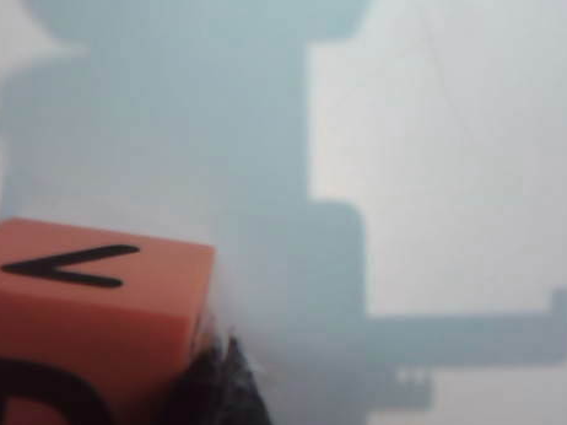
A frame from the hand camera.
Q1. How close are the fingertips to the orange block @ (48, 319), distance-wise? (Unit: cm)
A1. 2.9

